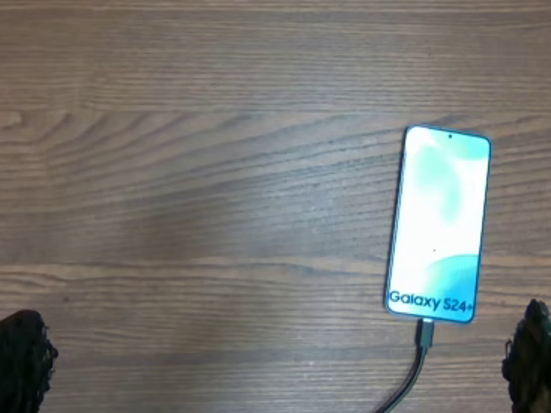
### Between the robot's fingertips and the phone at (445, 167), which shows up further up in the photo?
The phone at (445, 167)

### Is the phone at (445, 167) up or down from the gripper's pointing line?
Down

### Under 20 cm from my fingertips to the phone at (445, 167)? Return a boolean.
False

